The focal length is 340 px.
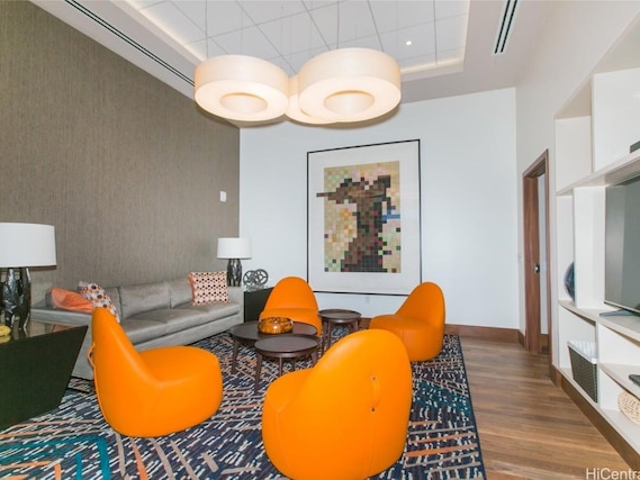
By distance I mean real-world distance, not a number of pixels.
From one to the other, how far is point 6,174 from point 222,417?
270 centimetres

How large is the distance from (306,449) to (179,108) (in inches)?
183

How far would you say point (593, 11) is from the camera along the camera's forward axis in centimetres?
226

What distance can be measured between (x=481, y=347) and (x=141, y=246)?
429 centimetres

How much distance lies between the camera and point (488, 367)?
3.39 meters

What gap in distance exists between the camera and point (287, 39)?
3727mm

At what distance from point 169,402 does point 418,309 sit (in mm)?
2614

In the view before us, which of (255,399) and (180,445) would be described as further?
(255,399)

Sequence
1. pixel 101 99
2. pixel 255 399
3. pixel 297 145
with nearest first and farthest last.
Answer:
pixel 255 399, pixel 101 99, pixel 297 145

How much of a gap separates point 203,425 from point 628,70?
141 inches

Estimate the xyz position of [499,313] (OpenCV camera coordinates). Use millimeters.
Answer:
(2358, 957, 4453)

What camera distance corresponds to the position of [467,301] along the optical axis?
4615 mm

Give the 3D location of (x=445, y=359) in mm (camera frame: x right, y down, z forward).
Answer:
(1328, 1256, 3579)

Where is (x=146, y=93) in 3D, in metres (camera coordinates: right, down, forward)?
(-2.16, -1.83, 4.23)

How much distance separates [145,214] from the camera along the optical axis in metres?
4.22

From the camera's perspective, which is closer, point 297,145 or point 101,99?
point 101,99

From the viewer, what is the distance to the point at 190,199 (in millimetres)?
4929

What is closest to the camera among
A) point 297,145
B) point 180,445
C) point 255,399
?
point 180,445

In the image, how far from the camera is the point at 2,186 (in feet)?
9.28

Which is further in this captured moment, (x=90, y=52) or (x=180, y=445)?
(x=90, y=52)

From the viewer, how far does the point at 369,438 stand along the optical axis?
1.58 meters

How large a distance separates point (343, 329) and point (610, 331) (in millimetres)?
3164

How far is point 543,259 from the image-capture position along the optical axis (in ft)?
13.3
